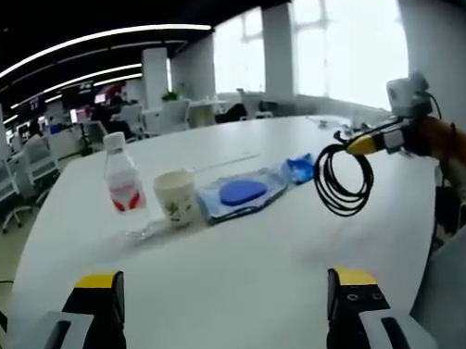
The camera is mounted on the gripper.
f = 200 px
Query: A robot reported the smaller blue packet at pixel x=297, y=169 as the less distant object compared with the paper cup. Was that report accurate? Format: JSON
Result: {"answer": "no"}
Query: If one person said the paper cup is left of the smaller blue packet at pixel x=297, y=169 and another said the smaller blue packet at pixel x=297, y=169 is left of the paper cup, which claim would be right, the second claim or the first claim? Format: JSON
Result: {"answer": "the first claim"}
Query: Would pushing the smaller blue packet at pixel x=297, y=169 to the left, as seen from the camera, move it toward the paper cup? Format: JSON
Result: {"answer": "yes"}
